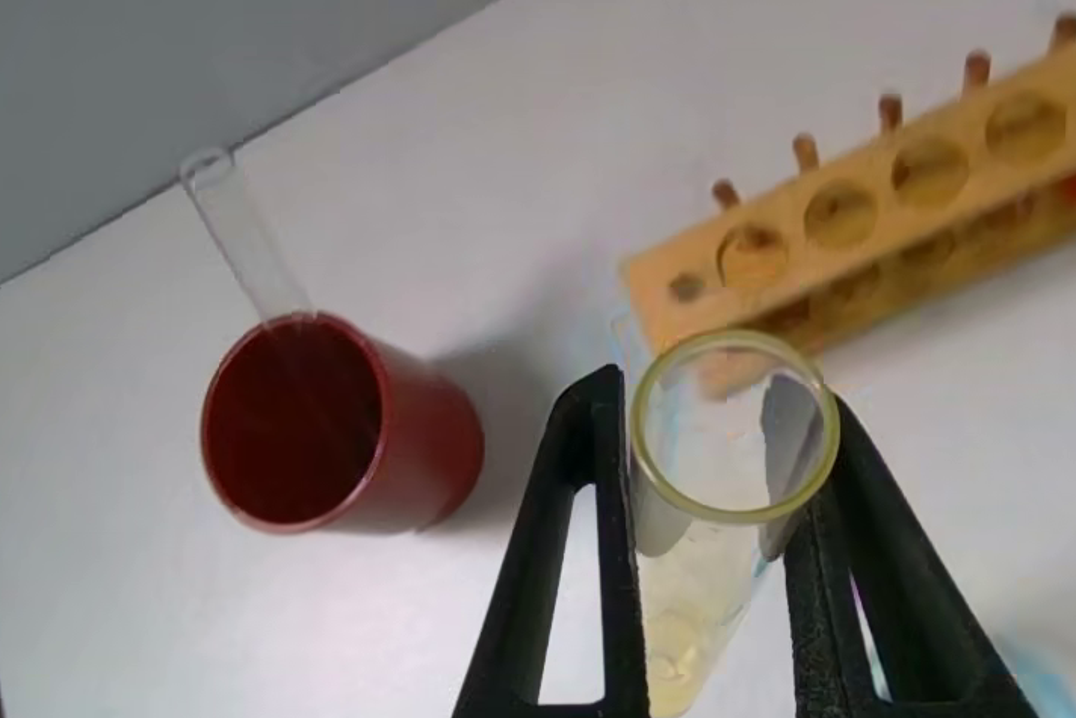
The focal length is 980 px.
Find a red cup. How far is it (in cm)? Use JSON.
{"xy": [337, 423], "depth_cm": 42.9}
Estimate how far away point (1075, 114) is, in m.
0.291
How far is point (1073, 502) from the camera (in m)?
0.355
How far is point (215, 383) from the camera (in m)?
0.368
